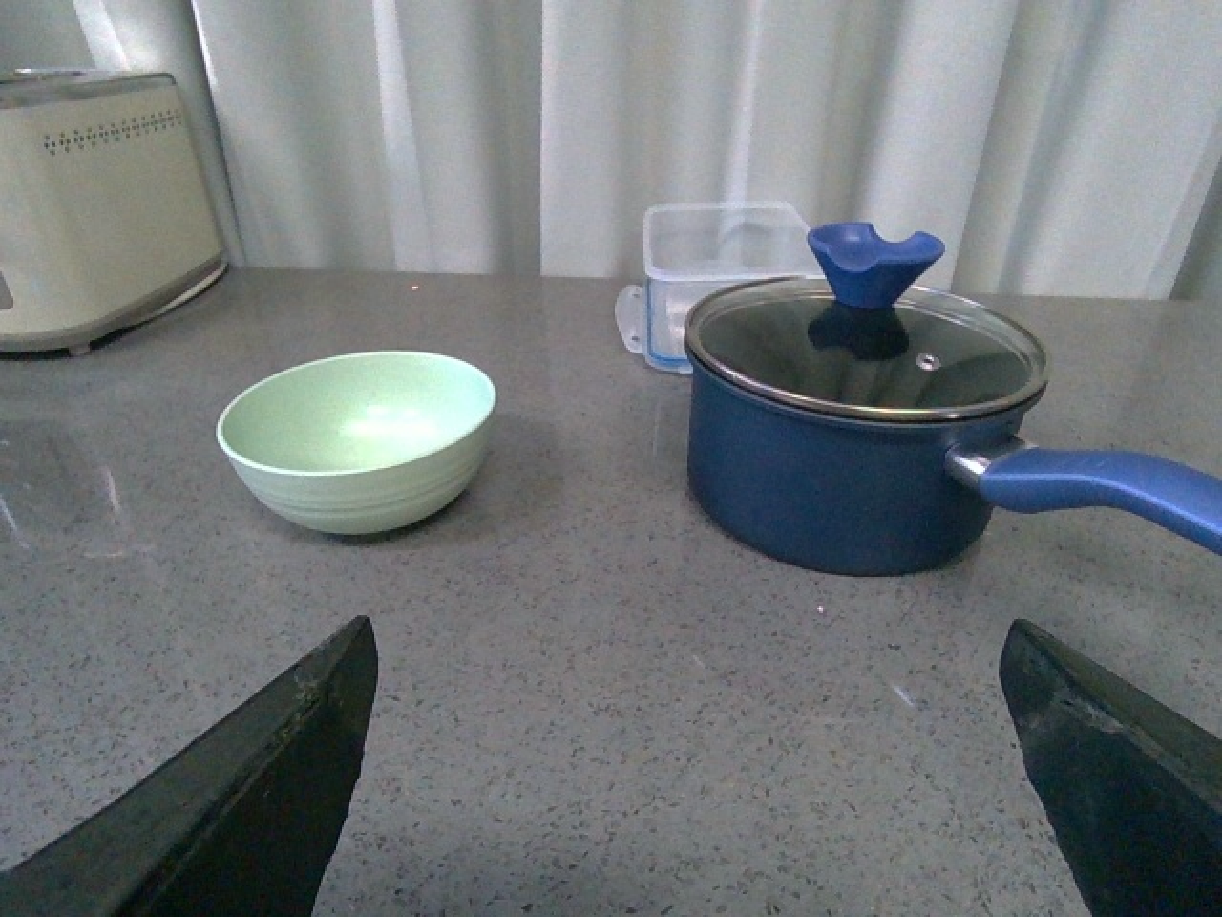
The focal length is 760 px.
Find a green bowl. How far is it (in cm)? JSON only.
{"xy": [354, 444], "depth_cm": 43.9}
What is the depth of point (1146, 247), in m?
0.70
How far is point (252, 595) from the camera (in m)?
0.35
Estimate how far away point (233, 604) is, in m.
0.34
